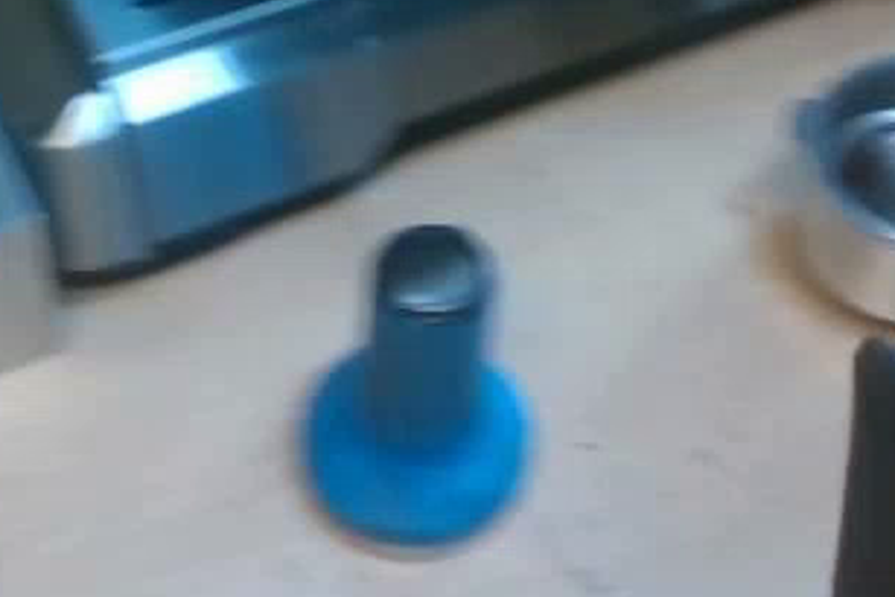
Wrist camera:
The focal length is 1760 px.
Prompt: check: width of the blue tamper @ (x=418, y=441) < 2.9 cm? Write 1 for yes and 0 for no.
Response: 0

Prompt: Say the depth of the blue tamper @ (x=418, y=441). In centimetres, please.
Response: 36.9 cm

